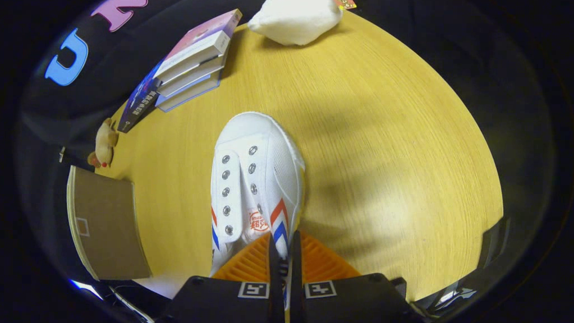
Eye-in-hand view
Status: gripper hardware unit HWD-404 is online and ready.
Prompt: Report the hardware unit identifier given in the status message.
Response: The hardware unit identifier is HWD-404.

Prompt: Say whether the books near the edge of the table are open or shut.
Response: The books are shut.

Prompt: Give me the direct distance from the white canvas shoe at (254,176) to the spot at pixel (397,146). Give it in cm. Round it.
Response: 15 centimeters

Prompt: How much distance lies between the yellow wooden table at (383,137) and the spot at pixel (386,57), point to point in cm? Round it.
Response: 17 centimeters

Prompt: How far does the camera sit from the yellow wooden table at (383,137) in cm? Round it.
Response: 18 centimeters

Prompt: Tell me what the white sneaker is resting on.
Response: The white sneaker is resting on a light wooden tabletop.

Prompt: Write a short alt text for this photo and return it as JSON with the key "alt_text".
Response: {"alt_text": "Wrist-camera view of a gripper with orange fingers over a white lace-up sneaker on a wooden table, with books nearby."}

